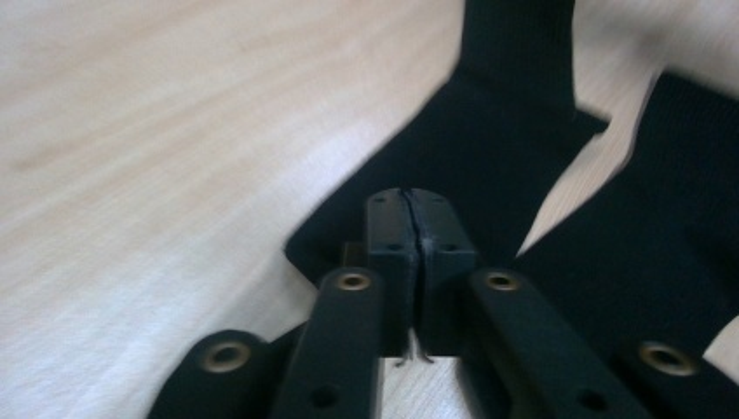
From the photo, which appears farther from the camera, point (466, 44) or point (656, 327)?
point (466, 44)

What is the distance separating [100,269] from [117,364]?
0.037 meters

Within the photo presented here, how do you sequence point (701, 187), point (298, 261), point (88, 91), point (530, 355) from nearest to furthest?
point (530, 355), point (298, 261), point (88, 91), point (701, 187)

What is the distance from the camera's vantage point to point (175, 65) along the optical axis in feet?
0.646

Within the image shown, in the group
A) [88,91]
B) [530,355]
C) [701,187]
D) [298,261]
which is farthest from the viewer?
[701,187]

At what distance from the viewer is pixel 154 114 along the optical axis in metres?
0.180

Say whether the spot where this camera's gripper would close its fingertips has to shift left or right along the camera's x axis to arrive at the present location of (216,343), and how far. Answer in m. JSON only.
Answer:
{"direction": "left", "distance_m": 0.034}

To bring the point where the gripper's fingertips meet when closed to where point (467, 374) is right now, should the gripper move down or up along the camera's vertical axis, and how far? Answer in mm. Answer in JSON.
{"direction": "down", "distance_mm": 25}

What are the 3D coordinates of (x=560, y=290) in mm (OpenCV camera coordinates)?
(84, 36, 166)

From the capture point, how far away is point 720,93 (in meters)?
0.237

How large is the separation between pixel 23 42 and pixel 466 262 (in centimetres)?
24.3

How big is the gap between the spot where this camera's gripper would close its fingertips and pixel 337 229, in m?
0.057

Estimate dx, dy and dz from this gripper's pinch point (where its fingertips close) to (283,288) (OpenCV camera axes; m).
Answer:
(-0.044, 0.024, 0.036)

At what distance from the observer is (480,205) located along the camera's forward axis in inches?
7.16

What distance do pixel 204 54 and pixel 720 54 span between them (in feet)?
1.189

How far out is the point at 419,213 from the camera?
0.298ft

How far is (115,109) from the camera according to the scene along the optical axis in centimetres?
17.8

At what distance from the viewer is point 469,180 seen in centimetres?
18.8

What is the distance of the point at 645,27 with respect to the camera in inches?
11.23

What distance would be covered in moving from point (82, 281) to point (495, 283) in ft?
0.485

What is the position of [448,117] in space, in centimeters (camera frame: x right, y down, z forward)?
(4.3, -5.0, 20.7)

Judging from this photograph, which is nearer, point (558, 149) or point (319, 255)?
point (319, 255)

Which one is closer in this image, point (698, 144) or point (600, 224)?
point (600, 224)

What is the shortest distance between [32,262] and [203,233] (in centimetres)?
6.0

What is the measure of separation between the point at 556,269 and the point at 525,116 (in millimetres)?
89

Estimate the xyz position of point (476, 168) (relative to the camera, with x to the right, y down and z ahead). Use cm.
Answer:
(5.4, -2.1, 19.2)

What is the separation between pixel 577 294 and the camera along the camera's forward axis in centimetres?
16.7
